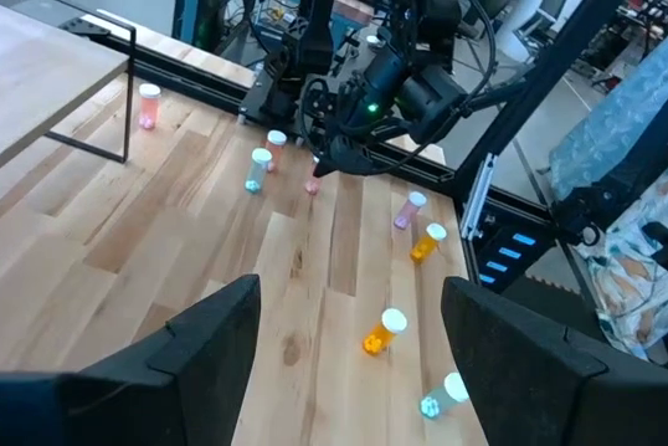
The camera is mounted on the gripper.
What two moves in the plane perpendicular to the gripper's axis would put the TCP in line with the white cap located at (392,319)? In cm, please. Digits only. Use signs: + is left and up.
-6.3, -18.4
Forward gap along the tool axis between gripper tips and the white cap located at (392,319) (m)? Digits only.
0.271
